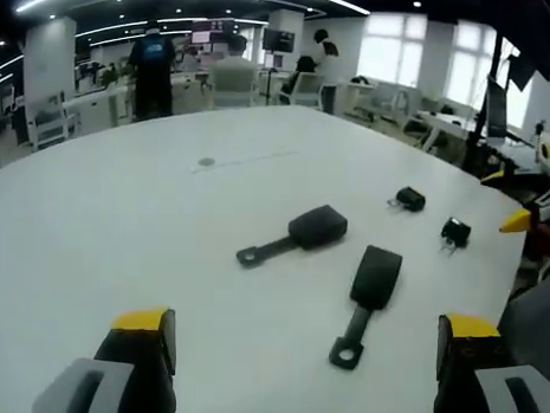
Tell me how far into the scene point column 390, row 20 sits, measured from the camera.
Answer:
11.4 feet
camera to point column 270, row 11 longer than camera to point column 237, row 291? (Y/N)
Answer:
Y
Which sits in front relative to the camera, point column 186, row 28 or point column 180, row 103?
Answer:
point column 180, row 103
